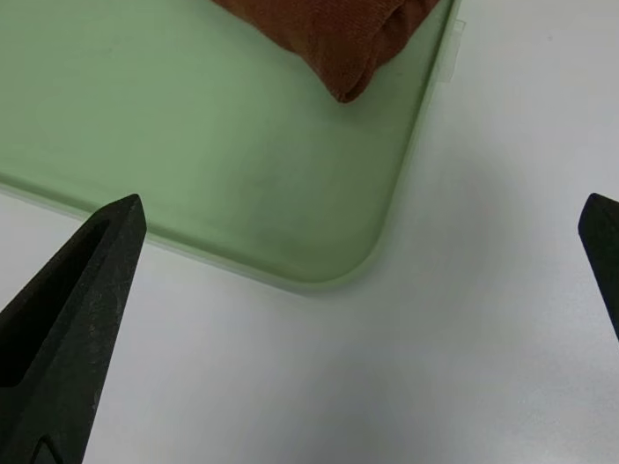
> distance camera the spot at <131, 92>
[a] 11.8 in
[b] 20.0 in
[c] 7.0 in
[a]
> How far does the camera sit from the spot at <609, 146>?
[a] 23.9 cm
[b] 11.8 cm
[a]
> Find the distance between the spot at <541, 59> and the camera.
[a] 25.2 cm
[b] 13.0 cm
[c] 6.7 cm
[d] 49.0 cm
[a]
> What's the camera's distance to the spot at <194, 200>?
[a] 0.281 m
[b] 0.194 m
[a]
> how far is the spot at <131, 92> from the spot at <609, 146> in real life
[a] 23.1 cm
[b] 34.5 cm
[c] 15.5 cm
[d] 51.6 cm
[a]
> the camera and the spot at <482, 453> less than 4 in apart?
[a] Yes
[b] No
[b]
